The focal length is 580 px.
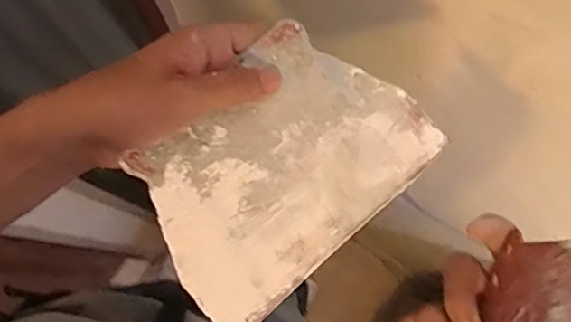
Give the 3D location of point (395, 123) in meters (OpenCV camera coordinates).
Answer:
(0.068, -0.023, 0.356)

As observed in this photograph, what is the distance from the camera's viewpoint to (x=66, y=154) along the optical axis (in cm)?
34.5

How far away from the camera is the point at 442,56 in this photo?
0.66 meters

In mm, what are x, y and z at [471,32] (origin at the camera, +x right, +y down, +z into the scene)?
(185, -129, 574)

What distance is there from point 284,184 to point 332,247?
4.7 cm

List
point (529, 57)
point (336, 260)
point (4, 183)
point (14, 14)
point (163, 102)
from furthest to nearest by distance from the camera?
point (336, 260), point (14, 14), point (529, 57), point (4, 183), point (163, 102)

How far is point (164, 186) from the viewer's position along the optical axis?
0.35 meters

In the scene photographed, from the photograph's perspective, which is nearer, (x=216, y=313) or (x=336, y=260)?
(x=216, y=313)

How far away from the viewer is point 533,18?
493mm

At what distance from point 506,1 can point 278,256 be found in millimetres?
318

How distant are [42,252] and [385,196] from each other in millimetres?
1220

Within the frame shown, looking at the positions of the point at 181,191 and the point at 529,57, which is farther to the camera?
the point at 529,57

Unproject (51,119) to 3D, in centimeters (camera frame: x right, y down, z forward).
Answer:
(-13.2, -2.3, 33.3)

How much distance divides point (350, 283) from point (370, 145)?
80.69 inches

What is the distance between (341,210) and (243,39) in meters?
0.12

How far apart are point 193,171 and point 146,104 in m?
0.05

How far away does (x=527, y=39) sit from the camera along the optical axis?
52.6cm

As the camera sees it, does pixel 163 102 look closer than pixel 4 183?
Yes

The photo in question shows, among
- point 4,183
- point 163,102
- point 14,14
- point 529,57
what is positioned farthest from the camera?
point 14,14

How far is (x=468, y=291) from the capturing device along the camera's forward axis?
346 millimetres

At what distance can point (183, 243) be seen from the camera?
336mm

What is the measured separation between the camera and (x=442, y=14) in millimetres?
584

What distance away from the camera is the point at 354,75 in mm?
364
